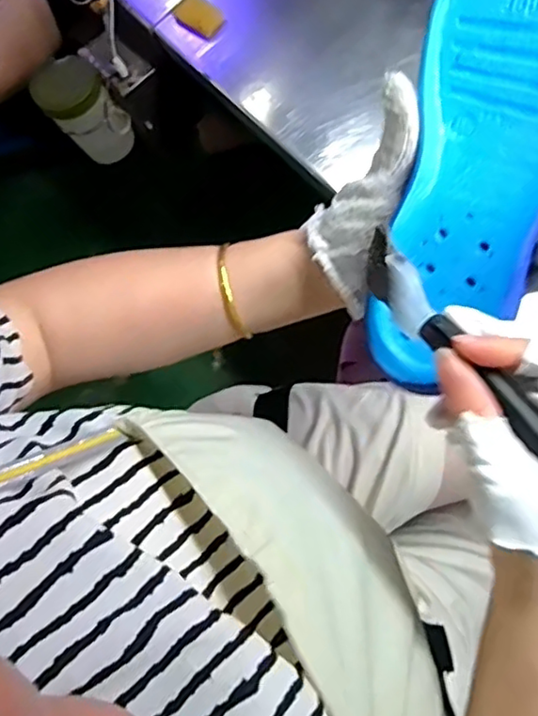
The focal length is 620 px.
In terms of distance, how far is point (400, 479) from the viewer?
0.53 m

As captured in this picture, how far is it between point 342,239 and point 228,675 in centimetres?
21.6

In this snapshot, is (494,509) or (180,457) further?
(180,457)

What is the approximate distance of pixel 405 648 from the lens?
0.31 metres

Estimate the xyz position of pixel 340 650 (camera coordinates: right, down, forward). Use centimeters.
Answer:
(2.9, 11.5, 26.7)

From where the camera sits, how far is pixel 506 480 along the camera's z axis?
26.3cm

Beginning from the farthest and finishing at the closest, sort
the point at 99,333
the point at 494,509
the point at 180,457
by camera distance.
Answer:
the point at 99,333, the point at 180,457, the point at 494,509

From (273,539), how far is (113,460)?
0.08m

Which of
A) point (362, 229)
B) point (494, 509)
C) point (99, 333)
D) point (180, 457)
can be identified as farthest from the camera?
point (99, 333)

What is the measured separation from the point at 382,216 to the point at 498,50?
103 mm

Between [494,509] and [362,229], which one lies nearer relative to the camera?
[494,509]

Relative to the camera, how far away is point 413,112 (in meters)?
0.30

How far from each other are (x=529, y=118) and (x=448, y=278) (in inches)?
3.58

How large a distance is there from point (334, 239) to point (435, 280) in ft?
0.20

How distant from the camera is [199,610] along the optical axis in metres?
0.23

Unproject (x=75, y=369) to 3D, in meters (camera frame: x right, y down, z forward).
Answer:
(-0.118, 0.005, 0.395)

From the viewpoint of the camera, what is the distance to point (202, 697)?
0.699 ft

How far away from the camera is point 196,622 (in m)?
0.22

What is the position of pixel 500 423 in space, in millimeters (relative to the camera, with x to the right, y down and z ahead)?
(99, 27, 268)

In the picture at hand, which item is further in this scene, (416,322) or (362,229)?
(362,229)

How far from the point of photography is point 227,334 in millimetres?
401

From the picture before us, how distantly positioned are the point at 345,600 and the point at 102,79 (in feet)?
2.11

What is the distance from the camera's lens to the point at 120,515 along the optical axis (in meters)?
0.27
